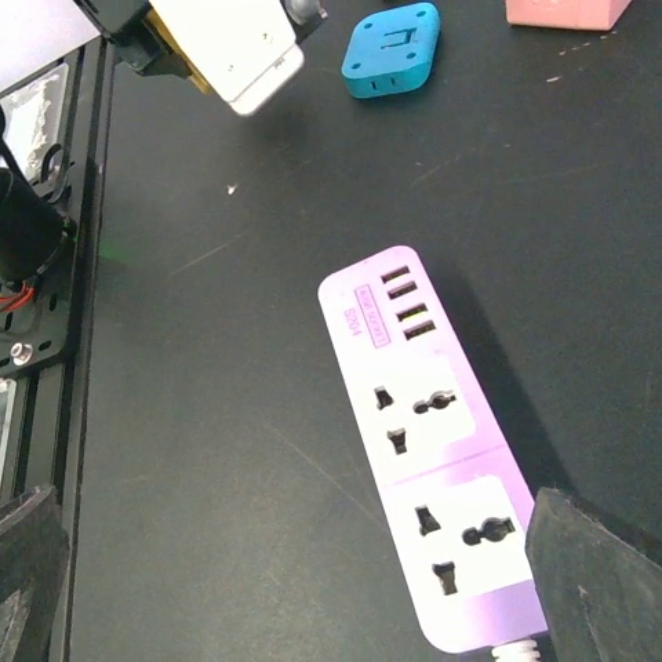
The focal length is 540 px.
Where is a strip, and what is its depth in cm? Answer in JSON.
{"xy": [425, 455], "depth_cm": 19.7}
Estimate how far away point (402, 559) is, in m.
0.183
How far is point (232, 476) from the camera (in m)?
0.260
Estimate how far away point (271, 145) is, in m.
0.369
